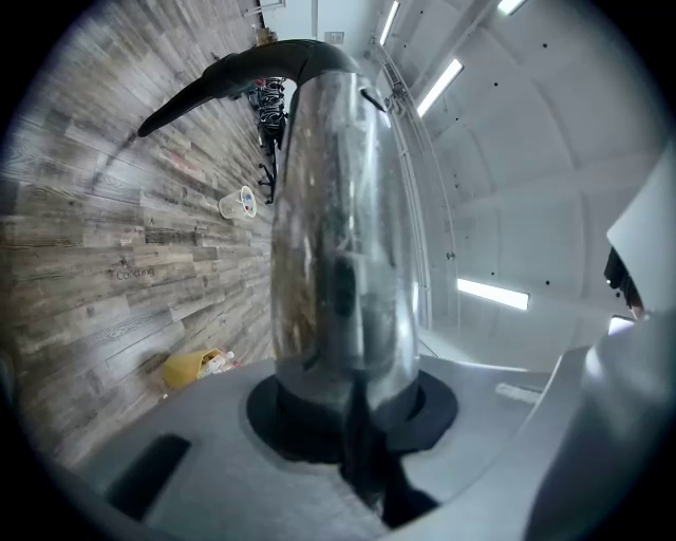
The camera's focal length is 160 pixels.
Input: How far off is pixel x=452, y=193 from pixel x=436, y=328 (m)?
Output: 3.01 m.
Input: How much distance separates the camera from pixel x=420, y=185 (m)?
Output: 3.14 m.
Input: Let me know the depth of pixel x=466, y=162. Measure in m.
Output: 2.29 m.
